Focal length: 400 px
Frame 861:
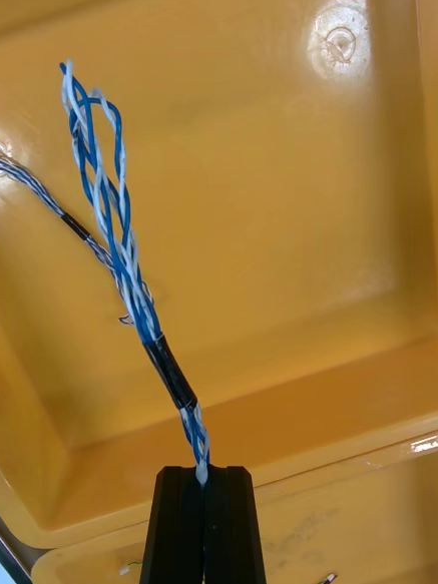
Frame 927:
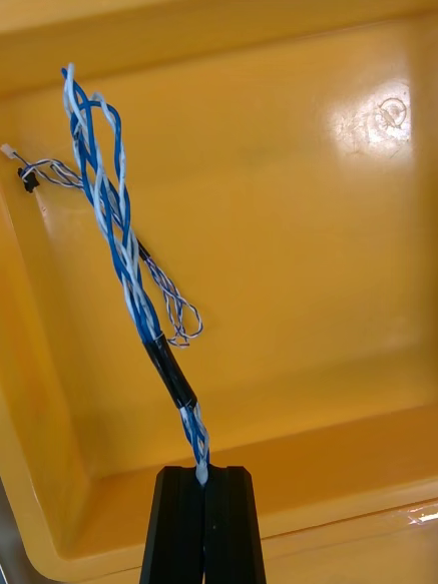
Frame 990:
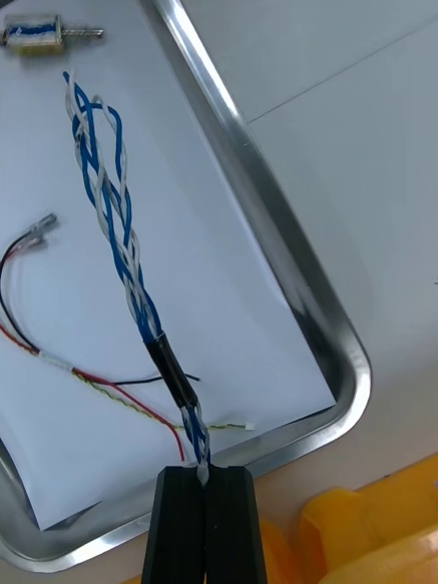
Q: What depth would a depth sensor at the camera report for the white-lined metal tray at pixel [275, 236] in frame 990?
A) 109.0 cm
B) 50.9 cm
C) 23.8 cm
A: C
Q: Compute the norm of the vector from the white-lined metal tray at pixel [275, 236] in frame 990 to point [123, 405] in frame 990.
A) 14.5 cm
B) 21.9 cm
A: A
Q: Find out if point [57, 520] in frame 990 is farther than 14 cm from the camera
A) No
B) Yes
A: B
